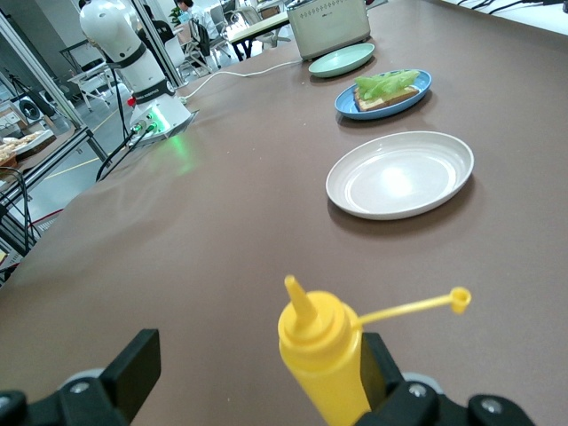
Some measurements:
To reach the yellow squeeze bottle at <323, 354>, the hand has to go right.
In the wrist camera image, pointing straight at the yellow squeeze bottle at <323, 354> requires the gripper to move down.
